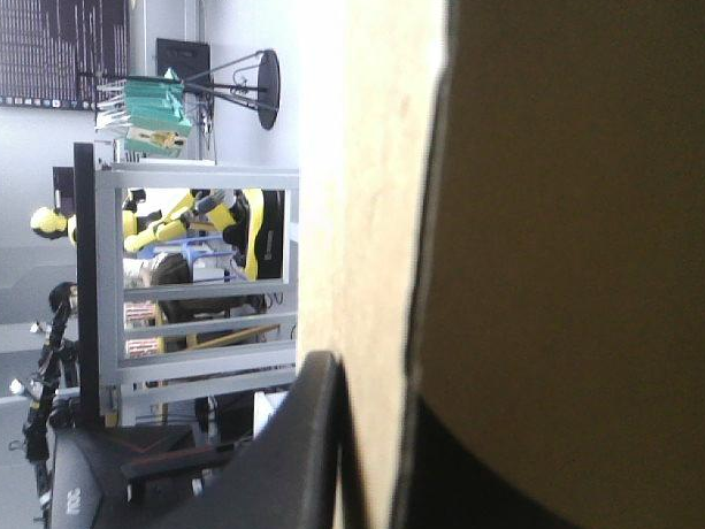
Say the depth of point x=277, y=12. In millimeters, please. 3372 millimeters.
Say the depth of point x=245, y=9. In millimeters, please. 3837 millimeters.
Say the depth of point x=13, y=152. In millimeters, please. 4791 millimeters.
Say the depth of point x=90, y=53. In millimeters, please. 4964 millimeters.
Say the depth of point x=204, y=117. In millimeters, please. 4408 millimeters.
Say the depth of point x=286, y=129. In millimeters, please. 3276 millimeters.
